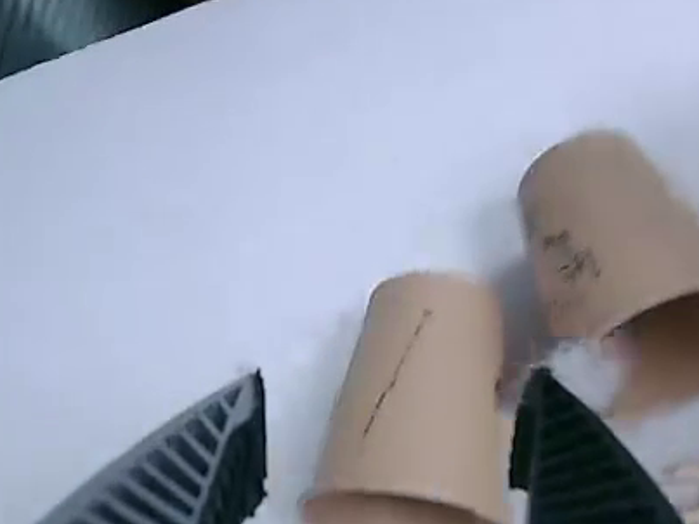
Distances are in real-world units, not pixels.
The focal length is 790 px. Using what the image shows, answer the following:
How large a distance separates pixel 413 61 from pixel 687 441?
0.708ft

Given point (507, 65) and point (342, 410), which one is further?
point (507, 65)

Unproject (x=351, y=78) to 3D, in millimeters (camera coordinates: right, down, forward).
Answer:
(1, -95, 407)

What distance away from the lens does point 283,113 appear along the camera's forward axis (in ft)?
1.355

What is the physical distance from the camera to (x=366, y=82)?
1.319ft

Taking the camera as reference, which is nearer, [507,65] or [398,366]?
[398,366]

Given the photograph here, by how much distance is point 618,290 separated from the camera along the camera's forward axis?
242 millimetres

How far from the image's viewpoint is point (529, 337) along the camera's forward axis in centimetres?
31.3

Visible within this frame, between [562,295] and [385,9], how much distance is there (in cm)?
22.0

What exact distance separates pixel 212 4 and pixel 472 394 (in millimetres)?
326

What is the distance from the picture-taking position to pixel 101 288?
0.400 m

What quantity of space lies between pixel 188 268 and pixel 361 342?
139mm

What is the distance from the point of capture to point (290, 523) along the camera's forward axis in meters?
0.309

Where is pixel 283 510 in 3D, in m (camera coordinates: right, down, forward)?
(-0.026, 0.098, 0.312)

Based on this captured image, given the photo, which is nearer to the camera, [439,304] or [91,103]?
[439,304]

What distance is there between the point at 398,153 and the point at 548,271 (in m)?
0.125

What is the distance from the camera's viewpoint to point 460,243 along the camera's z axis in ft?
1.122

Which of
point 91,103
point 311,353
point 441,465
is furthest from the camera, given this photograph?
point 91,103

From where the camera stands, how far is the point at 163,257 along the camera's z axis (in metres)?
0.395

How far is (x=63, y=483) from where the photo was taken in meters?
0.348

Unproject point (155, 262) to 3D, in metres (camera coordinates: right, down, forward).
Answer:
(-0.099, 0.000, 0.395)

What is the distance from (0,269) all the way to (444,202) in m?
0.253

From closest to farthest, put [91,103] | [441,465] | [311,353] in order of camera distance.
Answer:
[441,465]
[311,353]
[91,103]
